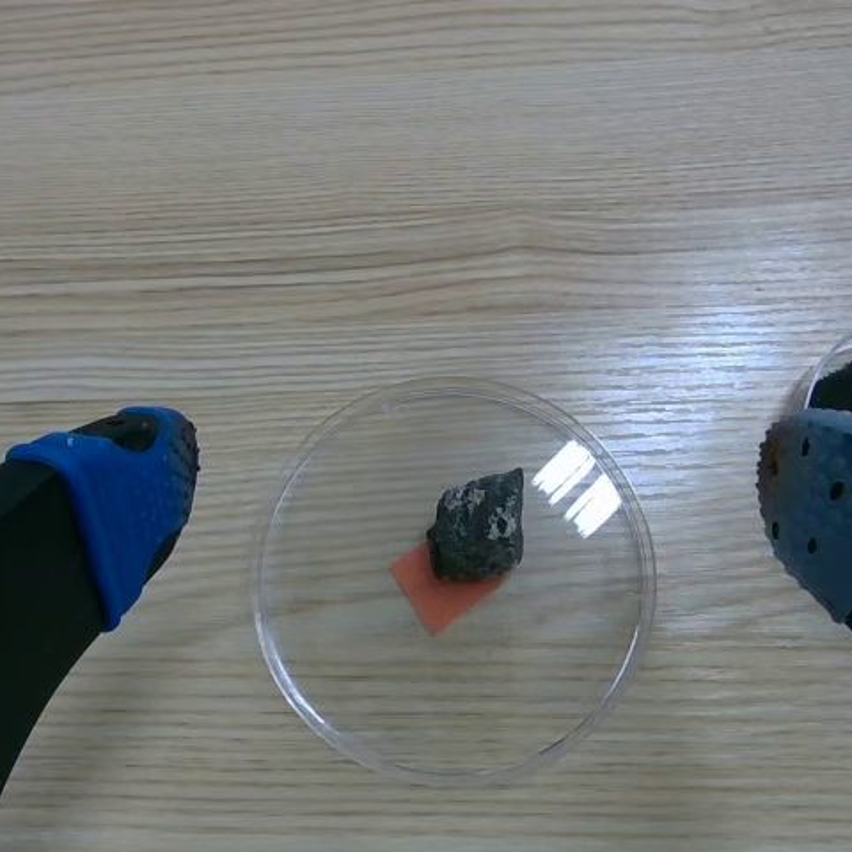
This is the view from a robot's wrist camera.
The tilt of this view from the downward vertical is 20°.
